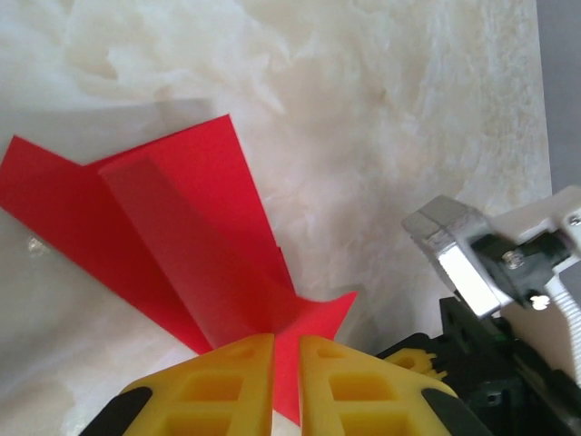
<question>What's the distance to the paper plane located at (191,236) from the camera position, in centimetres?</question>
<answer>12.2 centimetres</answer>
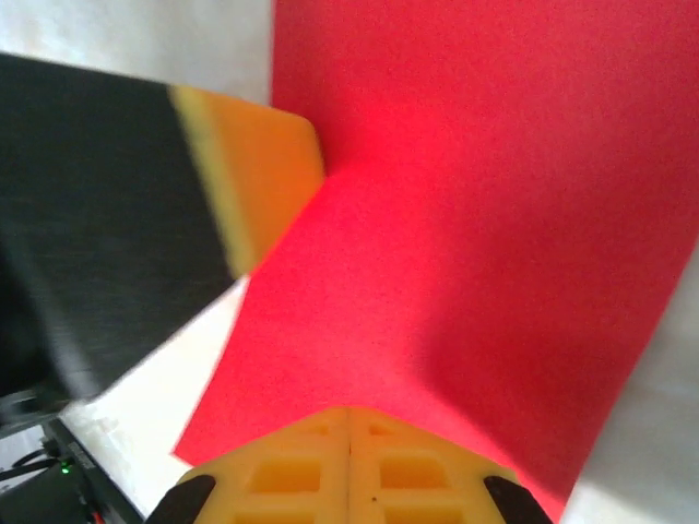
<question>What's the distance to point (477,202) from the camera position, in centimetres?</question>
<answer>8.3 centimetres</answer>
